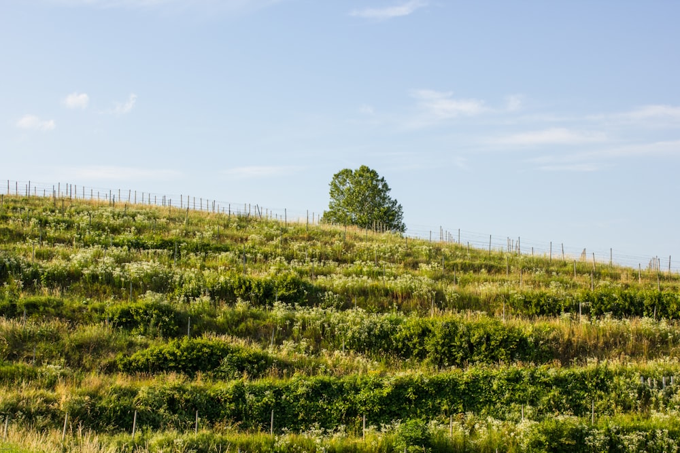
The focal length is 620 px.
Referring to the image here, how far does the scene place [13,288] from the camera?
2856 cm

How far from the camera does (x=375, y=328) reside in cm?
2756

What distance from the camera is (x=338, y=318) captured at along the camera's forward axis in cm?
2858

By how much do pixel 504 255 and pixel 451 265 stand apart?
22.4 ft

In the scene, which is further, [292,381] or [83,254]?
[83,254]

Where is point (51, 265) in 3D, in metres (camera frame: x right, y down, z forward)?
(-14.43, 1.97, 31.19)

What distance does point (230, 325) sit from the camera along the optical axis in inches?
1095

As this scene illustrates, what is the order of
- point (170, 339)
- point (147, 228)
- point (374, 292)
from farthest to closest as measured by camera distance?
point (147, 228)
point (374, 292)
point (170, 339)

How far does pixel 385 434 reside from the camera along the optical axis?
1850 centimetres

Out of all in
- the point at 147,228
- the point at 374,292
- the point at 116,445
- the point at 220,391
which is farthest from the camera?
the point at 147,228

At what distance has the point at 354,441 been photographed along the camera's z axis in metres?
17.9

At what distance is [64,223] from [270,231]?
554 inches

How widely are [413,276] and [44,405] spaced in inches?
920

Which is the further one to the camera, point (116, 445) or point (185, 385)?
point (185, 385)

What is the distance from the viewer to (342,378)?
2217cm

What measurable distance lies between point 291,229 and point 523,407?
2944cm

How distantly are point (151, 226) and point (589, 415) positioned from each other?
105 ft

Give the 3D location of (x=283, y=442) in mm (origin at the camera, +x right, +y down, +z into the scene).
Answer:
(-1578, 6011, 17344)

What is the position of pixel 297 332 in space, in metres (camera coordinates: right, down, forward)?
(-1.88, 4.70, 27.62)

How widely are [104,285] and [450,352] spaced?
55.2ft

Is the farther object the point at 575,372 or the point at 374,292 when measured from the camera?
the point at 374,292

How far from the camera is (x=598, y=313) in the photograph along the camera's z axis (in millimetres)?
32969

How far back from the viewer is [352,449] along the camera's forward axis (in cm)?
1738
